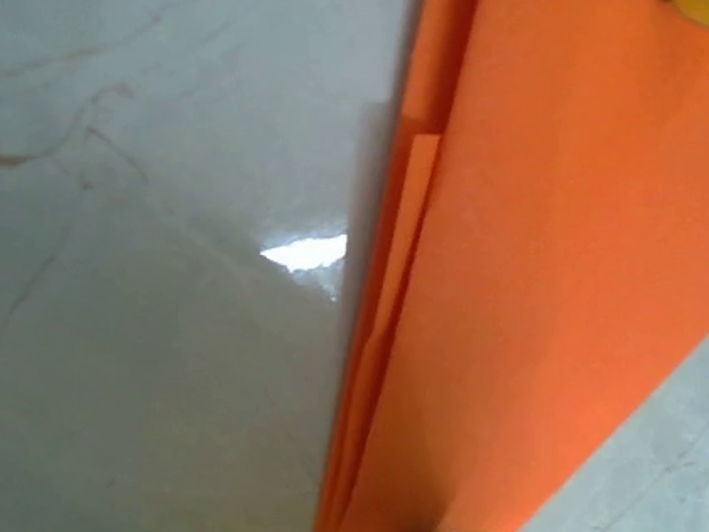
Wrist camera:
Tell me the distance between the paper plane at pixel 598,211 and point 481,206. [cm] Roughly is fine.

~2 centimetres

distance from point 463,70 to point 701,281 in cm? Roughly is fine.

~6 centimetres

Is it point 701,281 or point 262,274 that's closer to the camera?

point 262,274

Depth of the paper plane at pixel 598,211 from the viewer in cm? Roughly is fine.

~8 centimetres

